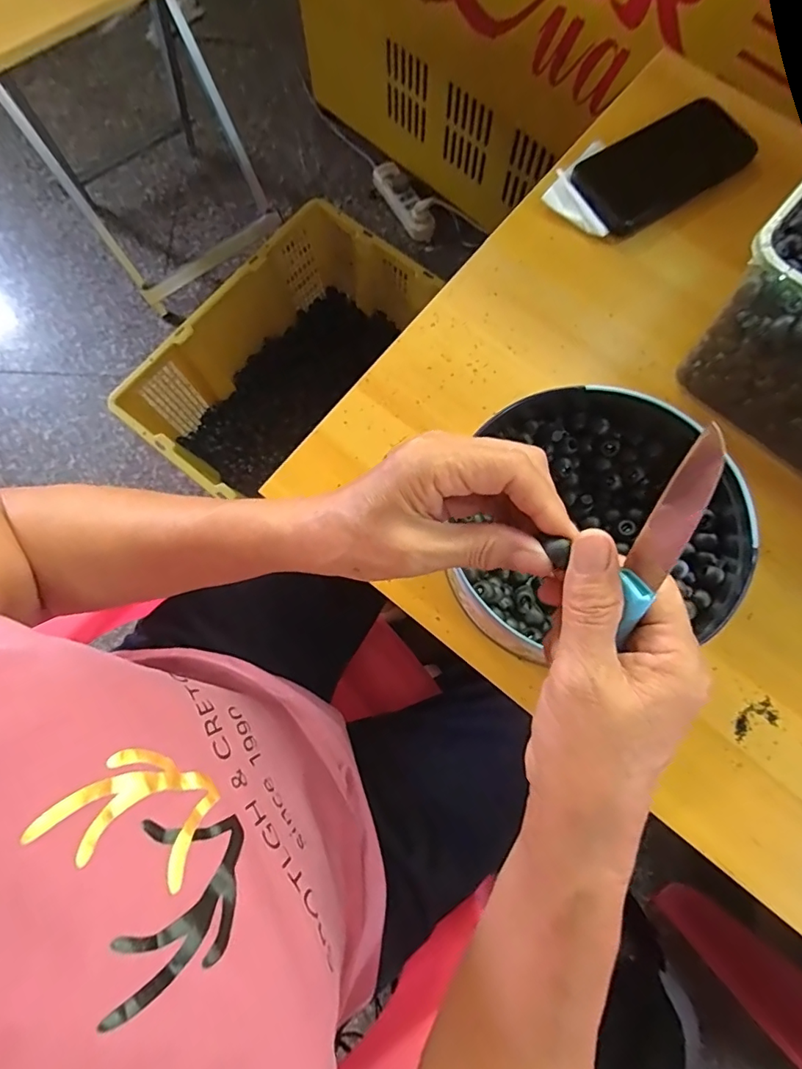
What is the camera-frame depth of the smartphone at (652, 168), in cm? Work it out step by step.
Edges: (589, 208), (737, 123)
Actual span parallel to the image plane ≈ 15.9 cm
Span in the image = √((737 − 589)² + (208 − 123)²) = 171 px
Focal length ≈ 500 px
Distance from the camera = focal length × actual span ÷ span in the image = 500 × 15.9 ÷ 171 = 46.5 cm
